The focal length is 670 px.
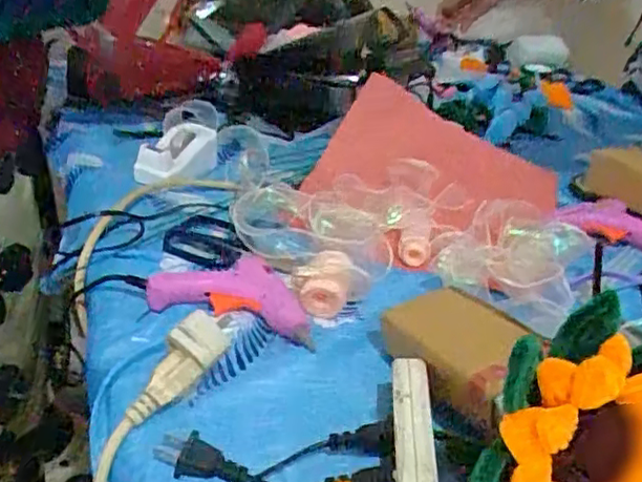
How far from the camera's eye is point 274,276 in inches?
22.21

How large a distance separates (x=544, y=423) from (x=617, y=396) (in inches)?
1.65

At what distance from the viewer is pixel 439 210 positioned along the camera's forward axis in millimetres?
664

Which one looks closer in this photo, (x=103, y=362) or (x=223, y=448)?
(x=223, y=448)

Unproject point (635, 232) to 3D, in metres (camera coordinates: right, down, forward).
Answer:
(0.325, -0.009, 0.696)

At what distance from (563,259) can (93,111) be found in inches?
27.23

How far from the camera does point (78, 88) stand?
1.017 m

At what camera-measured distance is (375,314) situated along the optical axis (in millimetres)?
539

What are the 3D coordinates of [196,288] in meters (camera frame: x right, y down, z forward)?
(-0.099, 0.038, 0.534)

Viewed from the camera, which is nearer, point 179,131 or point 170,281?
point 170,281

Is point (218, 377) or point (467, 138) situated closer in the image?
point (218, 377)

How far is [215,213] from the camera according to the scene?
67.4 centimetres

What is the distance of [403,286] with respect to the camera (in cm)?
56.5

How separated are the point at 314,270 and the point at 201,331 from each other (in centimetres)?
13.6

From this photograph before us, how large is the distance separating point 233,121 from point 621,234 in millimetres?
478

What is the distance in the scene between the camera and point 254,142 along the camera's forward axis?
889 millimetres

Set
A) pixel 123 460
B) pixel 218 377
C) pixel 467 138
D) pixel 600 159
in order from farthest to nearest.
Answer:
pixel 467 138
pixel 600 159
pixel 218 377
pixel 123 460

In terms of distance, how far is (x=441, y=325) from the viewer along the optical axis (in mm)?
537

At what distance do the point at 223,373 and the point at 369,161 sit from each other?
0.481 m

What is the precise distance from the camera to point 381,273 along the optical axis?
57.0 centimetres

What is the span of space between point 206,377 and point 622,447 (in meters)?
0.263

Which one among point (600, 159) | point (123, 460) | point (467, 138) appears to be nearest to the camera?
point (123, 460)

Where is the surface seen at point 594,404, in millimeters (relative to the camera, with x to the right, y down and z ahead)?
(139, 83, 342)
